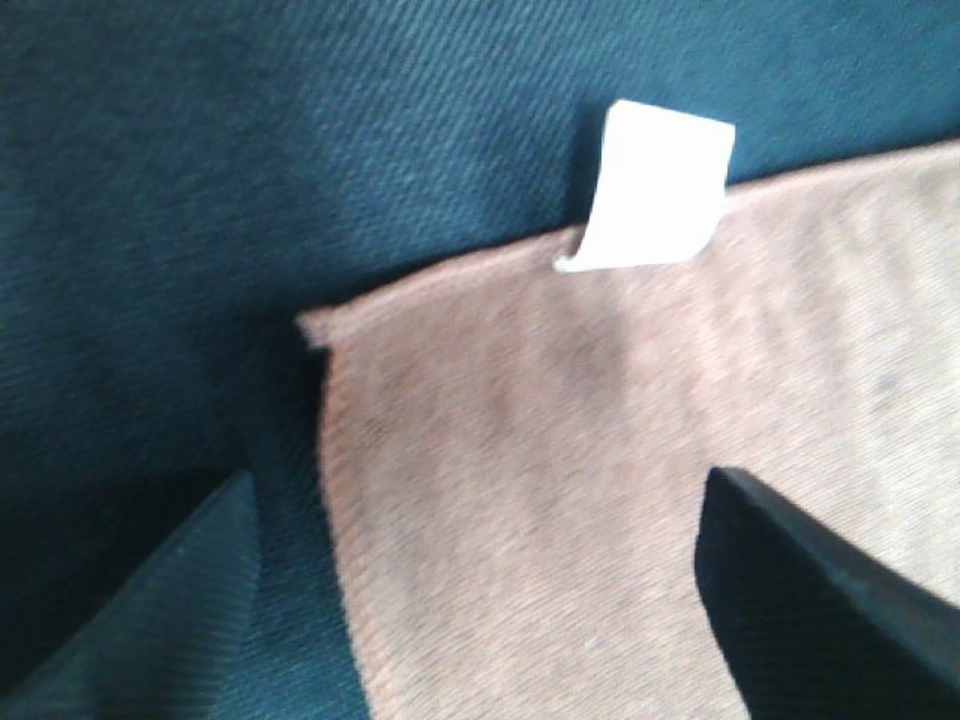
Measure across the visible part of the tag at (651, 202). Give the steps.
Physical size ≈ 3.0 cm
Edges: (629, 266), (682, 113)
Size in pixels = sqrt((682 - 629)^2 + (266 - 113)^2) = 162 px
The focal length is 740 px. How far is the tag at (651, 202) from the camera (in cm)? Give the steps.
Distance = focal length * physical size / size in pixels = 740 * 3.0 / 162 = 13.7 cm
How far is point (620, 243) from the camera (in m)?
0.14
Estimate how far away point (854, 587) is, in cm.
8.3
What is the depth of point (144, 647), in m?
0.08
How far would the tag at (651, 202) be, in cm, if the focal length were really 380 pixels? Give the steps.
Distance = focal length * physical size / size in pixels = 380 * 3.0 / 162 = 7.0 cm
